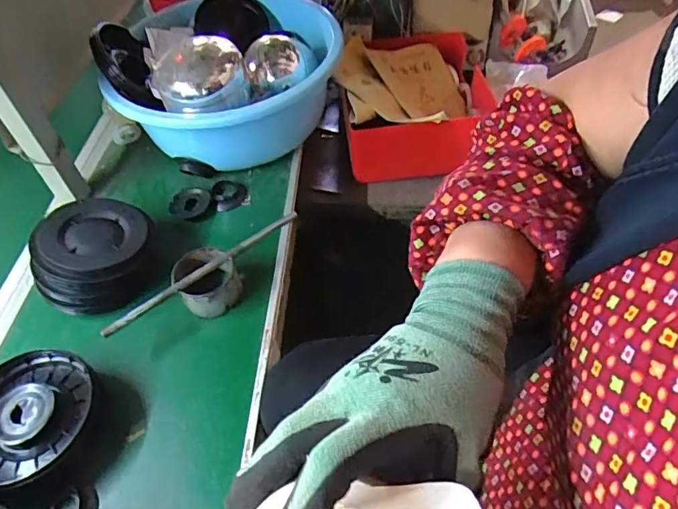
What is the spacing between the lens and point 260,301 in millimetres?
658

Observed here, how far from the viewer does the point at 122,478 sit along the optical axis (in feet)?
1.70

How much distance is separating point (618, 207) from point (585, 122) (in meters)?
0.08

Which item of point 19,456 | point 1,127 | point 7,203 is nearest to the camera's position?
point 19,456

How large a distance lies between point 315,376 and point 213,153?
1.347ft

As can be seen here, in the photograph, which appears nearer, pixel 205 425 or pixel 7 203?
pixel 205 425

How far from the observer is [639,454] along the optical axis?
0.754ft

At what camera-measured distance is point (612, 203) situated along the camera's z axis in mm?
302

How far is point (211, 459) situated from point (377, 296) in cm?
78.1

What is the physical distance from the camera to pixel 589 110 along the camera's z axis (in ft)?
1.08

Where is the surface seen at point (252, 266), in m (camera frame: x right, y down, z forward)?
(-0.118, 0.017, 0.673)

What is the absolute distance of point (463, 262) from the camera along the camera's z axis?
30.7cm

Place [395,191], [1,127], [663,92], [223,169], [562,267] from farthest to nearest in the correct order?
[395,191], [223,169], [1,127], [562,267], [663,92]

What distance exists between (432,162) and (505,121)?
2.082 feet

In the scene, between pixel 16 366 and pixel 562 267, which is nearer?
pixel 562 267

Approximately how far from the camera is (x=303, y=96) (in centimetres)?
70.5

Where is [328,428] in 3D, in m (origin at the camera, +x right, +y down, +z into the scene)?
(-0.006, 0.091, 0.258)

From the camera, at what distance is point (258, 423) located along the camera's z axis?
533 millimetres

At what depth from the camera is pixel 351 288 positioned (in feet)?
3.99

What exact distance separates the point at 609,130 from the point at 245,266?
473 mm

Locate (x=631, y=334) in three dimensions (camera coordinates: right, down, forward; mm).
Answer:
(148, 40, 249)

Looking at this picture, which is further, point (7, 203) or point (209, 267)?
point (7, 203)

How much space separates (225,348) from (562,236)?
0.43m
